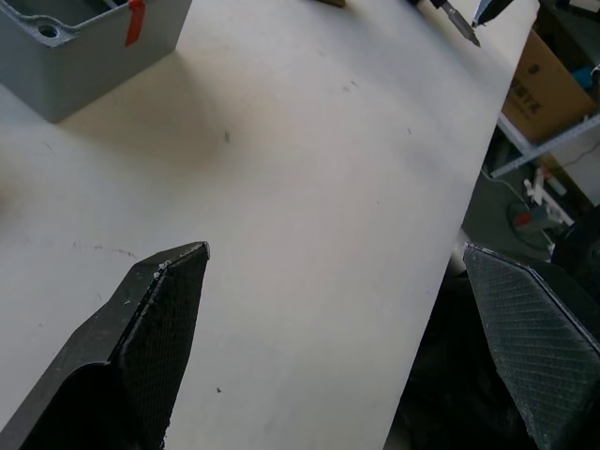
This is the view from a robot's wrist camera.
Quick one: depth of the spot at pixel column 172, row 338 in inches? 2.9
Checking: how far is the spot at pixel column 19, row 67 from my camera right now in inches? 5.1
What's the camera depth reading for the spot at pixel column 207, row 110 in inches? 7.3
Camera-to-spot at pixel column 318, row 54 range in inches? 9.8
